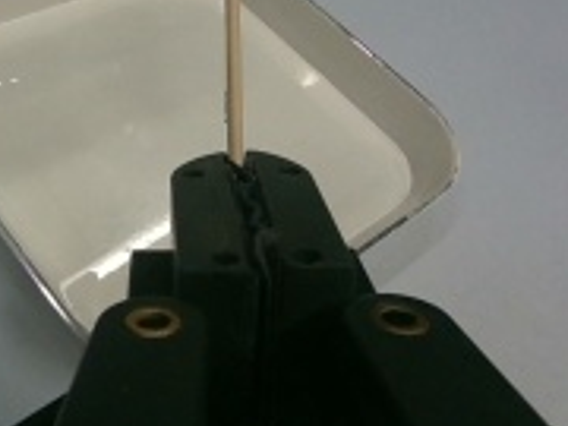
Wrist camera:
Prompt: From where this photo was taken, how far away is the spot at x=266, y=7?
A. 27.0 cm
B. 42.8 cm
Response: A

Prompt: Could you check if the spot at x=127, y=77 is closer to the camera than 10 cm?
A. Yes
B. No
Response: B

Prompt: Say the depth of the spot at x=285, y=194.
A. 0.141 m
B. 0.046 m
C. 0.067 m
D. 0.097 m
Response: D

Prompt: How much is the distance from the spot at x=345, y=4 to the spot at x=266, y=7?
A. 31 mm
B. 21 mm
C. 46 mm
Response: C

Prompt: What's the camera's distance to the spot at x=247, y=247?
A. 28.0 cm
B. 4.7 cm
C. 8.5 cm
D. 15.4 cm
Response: C

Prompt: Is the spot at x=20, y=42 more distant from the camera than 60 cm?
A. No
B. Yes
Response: A

